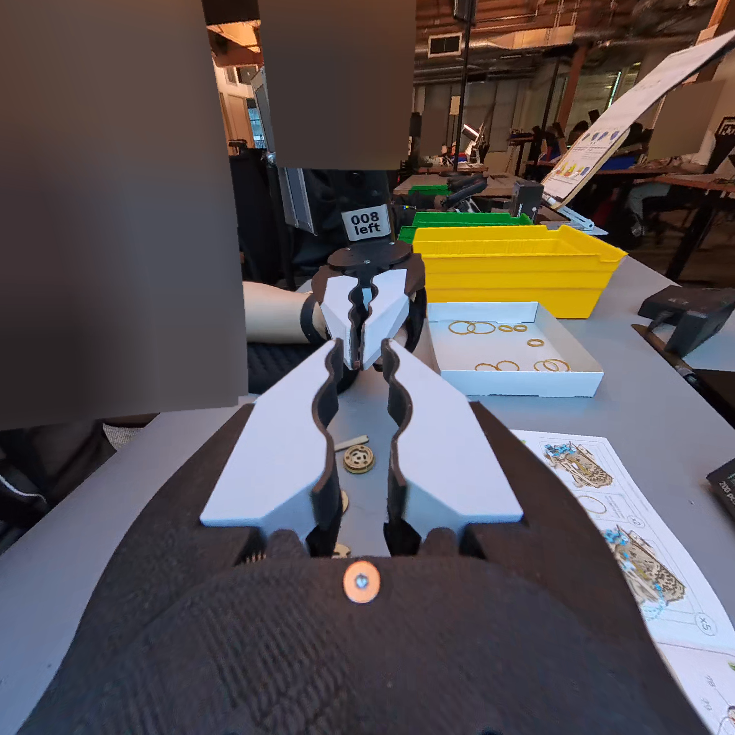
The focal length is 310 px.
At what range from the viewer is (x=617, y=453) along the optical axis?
0.904 ft

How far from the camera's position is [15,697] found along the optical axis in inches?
6.43

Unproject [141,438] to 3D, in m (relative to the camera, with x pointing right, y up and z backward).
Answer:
(-0.231, -0.073, -0.315)

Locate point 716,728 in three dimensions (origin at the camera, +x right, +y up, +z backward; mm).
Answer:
(161, -167, -142)

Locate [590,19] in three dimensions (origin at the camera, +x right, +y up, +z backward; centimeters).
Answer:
(353.1, 552.3, -489.2)

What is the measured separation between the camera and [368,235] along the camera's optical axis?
282mm

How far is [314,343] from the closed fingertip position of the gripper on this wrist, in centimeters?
26.9

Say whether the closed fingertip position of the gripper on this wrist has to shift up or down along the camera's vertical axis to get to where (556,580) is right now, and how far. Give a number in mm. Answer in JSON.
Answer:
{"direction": "down", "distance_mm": 50}

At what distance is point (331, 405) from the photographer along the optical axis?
0.106 meters

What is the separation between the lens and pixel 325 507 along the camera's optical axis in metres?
0.074

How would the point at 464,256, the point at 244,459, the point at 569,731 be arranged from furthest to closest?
the point at 464,256 → the point at 244,459 → the point at 569,731

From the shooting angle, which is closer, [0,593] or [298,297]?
[0,593]

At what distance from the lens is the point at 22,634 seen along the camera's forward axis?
0.185 metres

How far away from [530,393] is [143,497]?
0.385 m

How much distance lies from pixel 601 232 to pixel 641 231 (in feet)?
10.947

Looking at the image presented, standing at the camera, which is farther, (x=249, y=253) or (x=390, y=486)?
(x=249, y=253)

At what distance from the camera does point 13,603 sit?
0.652 feet

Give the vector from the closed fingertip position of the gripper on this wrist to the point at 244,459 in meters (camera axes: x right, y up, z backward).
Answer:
(-0.029, -0.036, 0.077)

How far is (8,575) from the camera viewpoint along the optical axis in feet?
0.699

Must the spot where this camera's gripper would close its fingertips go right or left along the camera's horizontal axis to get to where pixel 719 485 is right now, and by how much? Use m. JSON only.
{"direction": "right", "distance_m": 0.264}

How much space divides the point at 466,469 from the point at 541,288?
47.4cm

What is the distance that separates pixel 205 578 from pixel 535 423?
0.324 m

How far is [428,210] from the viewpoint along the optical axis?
3.852 feet

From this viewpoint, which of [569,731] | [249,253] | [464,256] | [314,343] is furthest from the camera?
[249,253]

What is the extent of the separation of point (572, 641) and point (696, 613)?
0.231m

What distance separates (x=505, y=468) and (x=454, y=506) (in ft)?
0.057

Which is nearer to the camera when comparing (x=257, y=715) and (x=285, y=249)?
(x=257, y=715)
